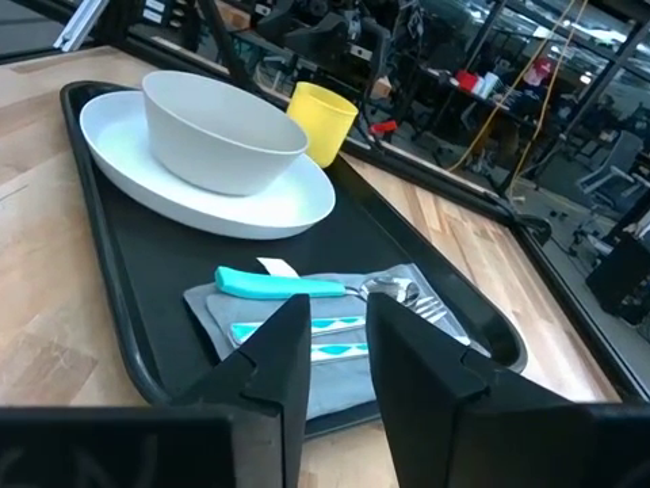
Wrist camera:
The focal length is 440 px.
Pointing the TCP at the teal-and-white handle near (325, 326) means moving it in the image down.
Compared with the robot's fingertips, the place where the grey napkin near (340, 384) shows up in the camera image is lower.
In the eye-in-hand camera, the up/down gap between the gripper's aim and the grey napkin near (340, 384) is 141 millimeters down.
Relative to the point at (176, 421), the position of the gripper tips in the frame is higher.
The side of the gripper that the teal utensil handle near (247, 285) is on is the left.
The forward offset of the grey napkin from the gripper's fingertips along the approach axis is 151 millimeters.
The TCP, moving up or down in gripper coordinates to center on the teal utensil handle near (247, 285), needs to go 87 millimeters down.
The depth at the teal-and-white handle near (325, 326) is 338 millimeters.
